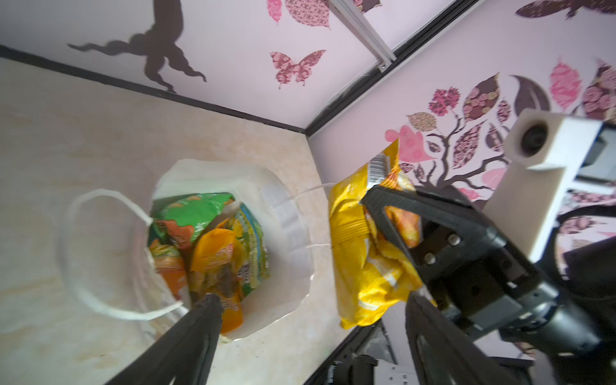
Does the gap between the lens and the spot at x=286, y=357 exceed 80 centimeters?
no

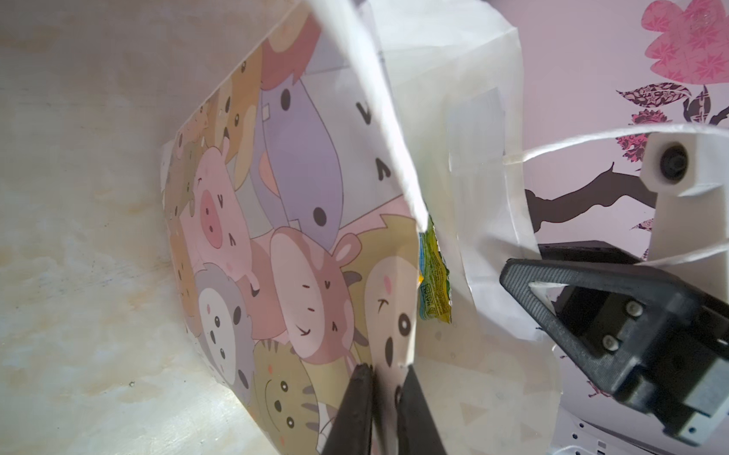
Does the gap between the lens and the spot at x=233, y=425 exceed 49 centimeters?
no

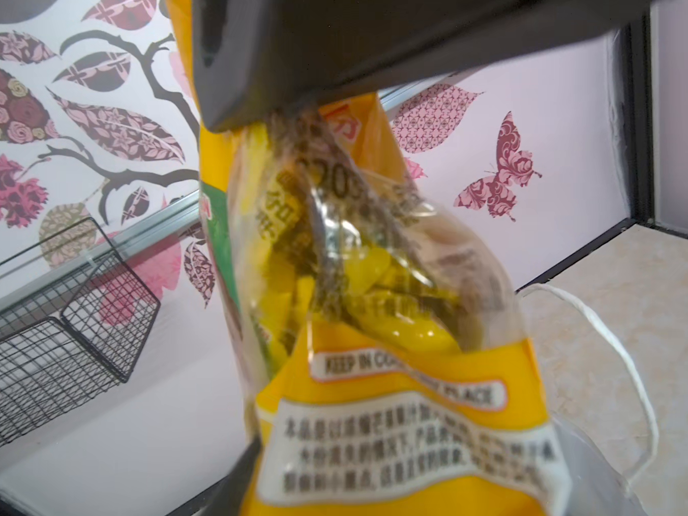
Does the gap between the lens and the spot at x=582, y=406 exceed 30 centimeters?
yes

